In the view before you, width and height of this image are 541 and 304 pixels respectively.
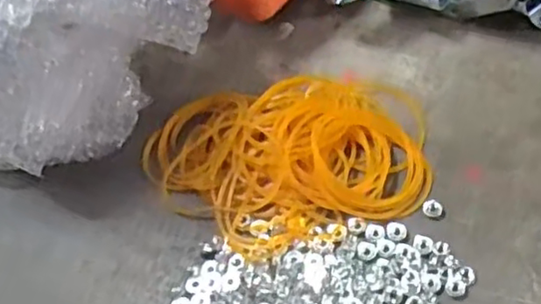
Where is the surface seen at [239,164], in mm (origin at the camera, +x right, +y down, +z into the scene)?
(-14, 7, 320)

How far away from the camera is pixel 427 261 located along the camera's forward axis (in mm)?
277

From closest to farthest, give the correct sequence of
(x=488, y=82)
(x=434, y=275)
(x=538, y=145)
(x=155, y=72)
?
(x=434, y=275)
(x=538, y=145)
(x=488, y=82)
(x=155, y=72)

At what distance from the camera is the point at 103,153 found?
355mm

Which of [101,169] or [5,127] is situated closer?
[5,127]

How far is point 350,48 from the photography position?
369 millimetres

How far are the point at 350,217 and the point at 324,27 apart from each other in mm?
136

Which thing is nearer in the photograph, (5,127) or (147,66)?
(5,127)

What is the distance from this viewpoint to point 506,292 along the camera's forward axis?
0.864ft

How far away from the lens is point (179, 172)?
0.34 meters

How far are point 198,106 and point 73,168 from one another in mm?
73

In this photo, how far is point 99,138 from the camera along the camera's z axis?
34.8 cm

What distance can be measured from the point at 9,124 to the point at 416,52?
0.692 ft

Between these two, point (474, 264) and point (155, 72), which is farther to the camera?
point (155, 72)

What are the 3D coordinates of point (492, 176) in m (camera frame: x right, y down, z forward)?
(0.111, 0.012, 0.300)

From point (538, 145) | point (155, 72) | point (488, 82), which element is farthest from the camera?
point (155, 72)

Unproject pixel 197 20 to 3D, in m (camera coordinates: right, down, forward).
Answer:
(-0.033, -0.063, 0.319)

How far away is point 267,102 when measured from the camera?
0.34 meters

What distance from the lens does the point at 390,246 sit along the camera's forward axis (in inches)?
11.28

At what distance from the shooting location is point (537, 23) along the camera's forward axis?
341 millimetres

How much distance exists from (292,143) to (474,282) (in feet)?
0.36

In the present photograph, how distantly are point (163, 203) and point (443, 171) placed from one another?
0.14 m
